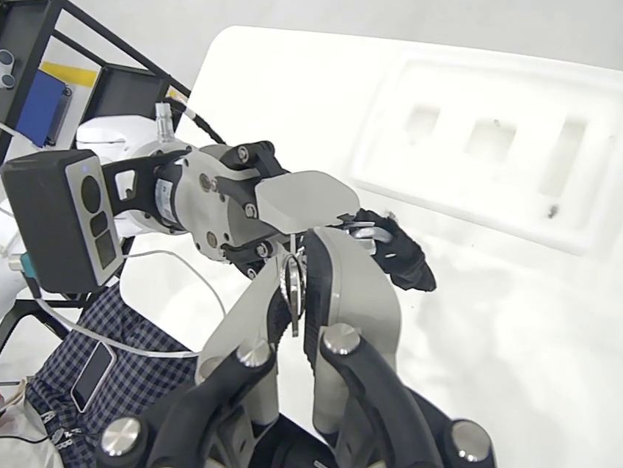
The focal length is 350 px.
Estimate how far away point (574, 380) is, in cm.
38.9
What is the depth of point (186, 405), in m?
0.07
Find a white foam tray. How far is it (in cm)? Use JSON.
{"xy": [495, 139], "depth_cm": 43.4}
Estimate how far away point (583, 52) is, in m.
0.94
